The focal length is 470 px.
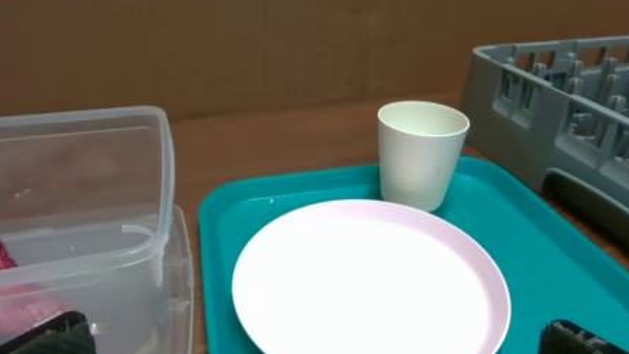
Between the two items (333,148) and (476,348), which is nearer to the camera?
(476,348)

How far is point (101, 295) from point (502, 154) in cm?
43.5

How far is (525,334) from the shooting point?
310 millimetres

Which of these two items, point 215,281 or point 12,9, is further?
point 12,9

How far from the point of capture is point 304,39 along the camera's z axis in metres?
0.60

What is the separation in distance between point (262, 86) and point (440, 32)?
10.52 inches

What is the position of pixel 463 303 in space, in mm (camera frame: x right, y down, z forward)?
(104, 88, 325)

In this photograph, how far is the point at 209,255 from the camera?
35.7 cm

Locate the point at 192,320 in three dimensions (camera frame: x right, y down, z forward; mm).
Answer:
(-82, 97, 316)

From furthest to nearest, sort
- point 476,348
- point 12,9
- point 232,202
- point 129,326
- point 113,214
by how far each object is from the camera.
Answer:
point 12,9 → point 232,202 → point 113,214 → point 476,348 → point 129,326

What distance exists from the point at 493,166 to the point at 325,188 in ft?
0.57

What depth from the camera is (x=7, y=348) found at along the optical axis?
75 millimetres

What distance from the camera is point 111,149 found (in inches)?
14.44

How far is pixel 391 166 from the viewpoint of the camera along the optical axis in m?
0.41

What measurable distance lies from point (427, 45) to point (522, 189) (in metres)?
0.30

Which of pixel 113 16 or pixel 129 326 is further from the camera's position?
pixel 113 16

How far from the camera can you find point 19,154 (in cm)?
35.5

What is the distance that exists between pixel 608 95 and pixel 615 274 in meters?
0.36

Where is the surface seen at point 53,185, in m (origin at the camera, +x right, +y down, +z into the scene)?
(-0.210, 0.007, 0.375)

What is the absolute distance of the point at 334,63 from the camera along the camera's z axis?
2.086 feet

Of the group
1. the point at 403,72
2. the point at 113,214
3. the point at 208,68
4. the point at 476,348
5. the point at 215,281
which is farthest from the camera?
the point at 403,72

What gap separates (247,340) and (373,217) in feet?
0.50

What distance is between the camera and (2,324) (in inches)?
8.44
